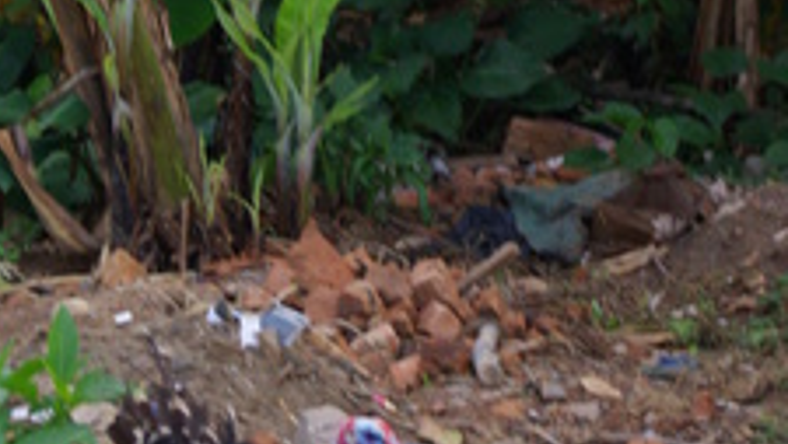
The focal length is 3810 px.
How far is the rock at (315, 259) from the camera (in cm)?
1010.0
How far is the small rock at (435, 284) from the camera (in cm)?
995.0
